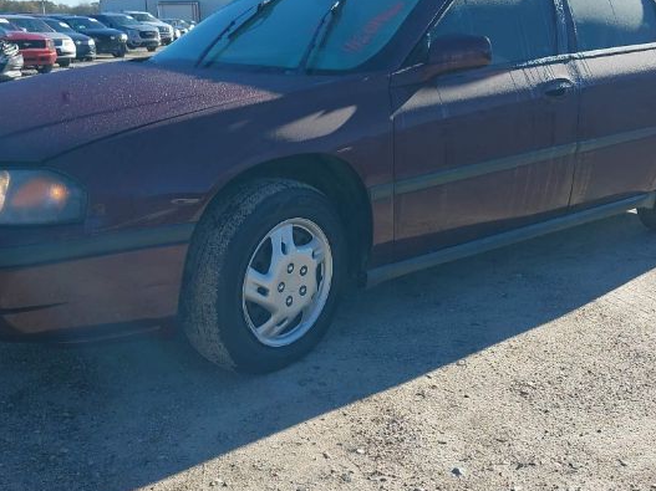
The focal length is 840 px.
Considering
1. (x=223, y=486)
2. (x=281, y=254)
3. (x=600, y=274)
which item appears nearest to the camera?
(x=223, y=486)

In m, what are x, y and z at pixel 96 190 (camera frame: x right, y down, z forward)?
(-0.78, -0.19, 2.82)

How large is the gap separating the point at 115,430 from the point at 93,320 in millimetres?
408

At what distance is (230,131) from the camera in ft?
10.2

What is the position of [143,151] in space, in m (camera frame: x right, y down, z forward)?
(-0.65, -0.33, 2.93)

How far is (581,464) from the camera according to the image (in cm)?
277

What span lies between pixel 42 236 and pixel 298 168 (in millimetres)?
1073

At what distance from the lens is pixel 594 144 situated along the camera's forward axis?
4380 mm

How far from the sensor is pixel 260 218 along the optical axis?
314cm

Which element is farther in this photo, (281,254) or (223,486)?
(281,254)

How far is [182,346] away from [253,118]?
3.67ft

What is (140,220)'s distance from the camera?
289cm

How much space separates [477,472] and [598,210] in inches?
92.4

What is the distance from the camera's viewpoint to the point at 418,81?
11.9ft

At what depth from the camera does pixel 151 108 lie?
3.13 meters

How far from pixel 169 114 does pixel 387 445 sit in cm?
142

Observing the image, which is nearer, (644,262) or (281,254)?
(281,254)

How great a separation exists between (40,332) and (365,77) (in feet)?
5.41

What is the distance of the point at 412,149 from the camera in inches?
141

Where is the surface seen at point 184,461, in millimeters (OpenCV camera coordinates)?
(-474, 716, 2794)

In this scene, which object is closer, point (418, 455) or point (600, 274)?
point (418, 455)

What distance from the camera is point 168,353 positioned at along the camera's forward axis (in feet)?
11.9

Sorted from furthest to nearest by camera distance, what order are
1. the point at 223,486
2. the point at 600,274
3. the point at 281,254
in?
the point at 600,274, the point at 281,254, the point at 223,486
